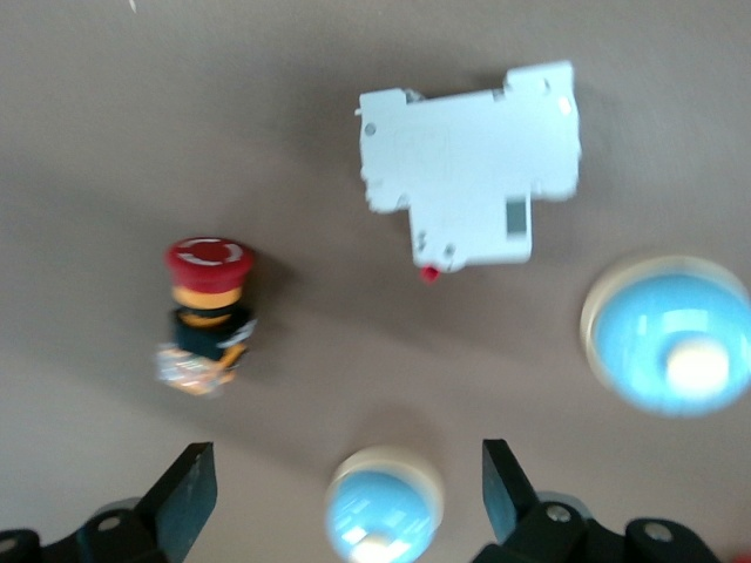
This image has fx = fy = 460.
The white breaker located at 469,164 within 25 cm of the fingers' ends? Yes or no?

yes

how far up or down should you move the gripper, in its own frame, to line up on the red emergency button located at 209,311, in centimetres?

4.0 cm up

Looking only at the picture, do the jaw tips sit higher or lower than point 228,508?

higher

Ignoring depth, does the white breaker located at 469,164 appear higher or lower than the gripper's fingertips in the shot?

higher

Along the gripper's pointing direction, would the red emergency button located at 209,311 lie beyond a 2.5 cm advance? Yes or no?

yes

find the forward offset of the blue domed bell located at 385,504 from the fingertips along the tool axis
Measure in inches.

around 2.6 in

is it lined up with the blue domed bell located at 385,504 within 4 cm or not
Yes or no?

no

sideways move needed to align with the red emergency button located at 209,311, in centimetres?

7.0 cm left

